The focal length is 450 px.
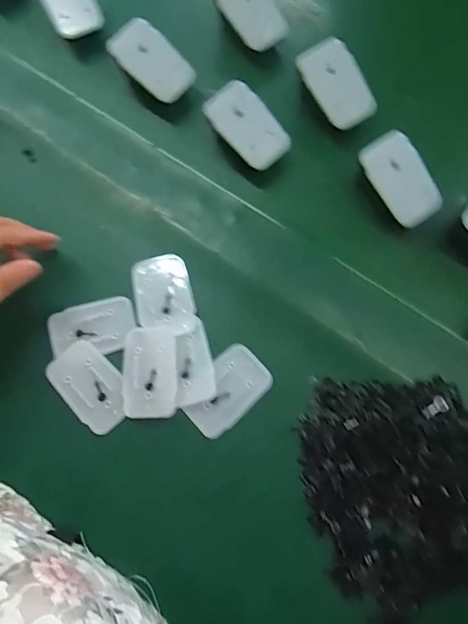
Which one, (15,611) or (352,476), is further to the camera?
(352,476)

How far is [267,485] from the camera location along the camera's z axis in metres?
0.424

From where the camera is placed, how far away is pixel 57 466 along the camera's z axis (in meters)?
0.413

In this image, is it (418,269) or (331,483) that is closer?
(331,483)

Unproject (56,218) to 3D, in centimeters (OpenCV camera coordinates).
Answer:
(-15.7, -8.3, 39.7)

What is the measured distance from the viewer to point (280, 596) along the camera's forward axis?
383mm

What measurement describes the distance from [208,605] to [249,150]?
0.393m

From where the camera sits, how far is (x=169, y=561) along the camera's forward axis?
41.2 cm

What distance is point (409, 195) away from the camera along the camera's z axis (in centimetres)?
35.6

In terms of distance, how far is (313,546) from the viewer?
0.395 meters

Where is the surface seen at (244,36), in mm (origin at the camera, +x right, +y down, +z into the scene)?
(9, -247, 401)

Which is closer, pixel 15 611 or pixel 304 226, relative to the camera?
pixel 15 611

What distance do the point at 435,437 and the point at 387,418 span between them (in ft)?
0.119

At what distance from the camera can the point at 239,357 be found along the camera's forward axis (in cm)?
35.8

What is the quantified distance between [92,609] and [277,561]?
245 mm

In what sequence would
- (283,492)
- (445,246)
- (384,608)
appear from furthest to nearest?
(283,492), (445,246), (384,608)

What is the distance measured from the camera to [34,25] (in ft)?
1.516

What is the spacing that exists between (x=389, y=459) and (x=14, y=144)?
0.415 meters

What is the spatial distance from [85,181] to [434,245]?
0.308 meters

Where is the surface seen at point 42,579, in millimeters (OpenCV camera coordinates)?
(-86, 119, 200)

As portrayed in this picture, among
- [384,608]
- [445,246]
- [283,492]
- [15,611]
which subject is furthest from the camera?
[283,492]

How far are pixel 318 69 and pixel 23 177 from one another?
27.5 centimetres

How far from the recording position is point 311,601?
0.374 metres
